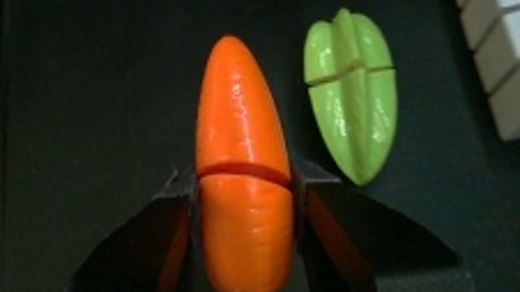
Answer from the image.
Q1. What is the distance between the camera and the orange carrot located at (245, 164) (meters)?
A1. 0.122

Q2. the yellow-green starfruit located at (350, 90), width
Measure in meters.
A2. 0.051

Q3. Can you tell how far the yellow-green starfruit located at (350, 90) is from the camera (meters)?
A3. 0.204

